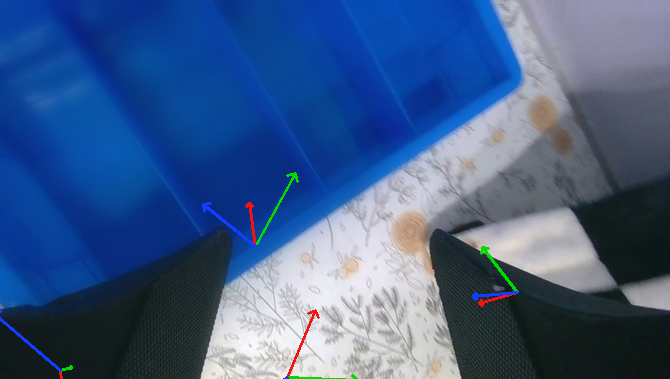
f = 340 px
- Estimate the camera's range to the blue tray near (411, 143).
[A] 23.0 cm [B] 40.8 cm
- [A]
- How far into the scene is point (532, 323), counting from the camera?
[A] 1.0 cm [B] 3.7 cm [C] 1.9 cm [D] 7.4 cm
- [D]
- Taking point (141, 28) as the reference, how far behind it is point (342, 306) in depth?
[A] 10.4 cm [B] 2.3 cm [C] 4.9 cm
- [C]
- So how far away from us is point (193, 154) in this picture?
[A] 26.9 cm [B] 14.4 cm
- [A]
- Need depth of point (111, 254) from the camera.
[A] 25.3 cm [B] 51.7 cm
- [A]
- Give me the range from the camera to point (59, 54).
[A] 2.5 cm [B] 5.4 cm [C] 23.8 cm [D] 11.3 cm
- [C]
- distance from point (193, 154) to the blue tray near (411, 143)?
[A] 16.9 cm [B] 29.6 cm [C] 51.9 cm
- [A]
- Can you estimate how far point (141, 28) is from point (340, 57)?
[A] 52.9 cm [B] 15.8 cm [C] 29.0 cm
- [B]
